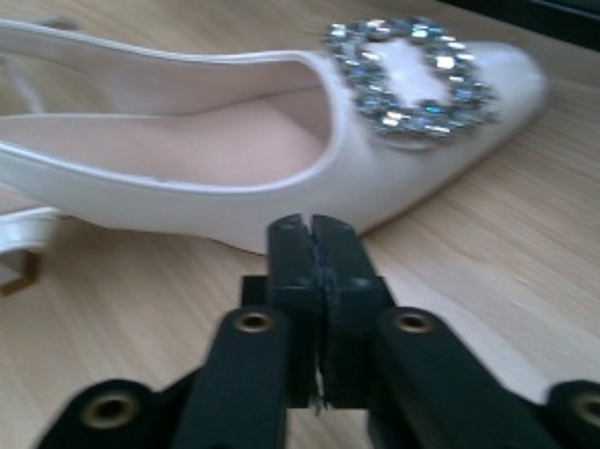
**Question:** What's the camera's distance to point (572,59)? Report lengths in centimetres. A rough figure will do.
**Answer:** 18

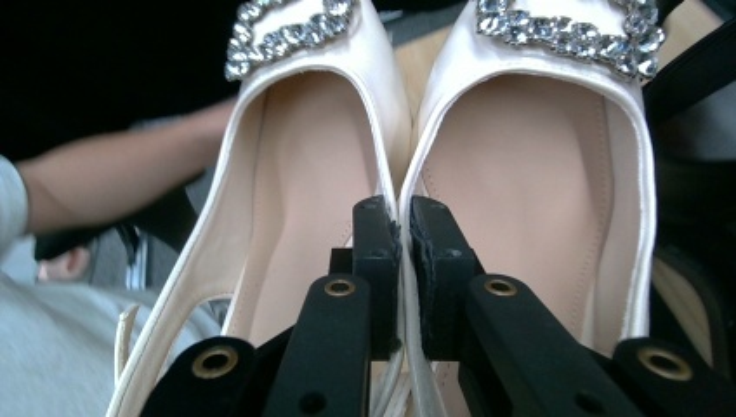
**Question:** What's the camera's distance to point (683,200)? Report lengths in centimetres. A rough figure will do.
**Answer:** 34

